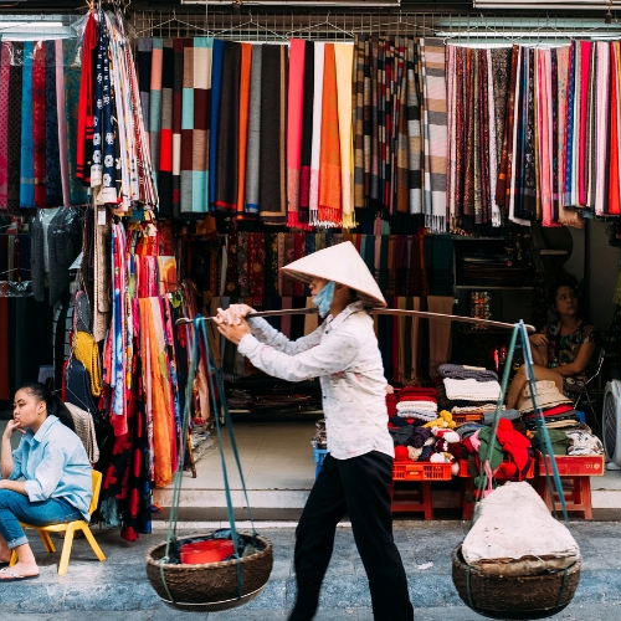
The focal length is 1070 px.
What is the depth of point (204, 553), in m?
4.520
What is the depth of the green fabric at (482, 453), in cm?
630.3
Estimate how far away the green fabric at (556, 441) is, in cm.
669.5
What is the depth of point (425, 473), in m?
6.449
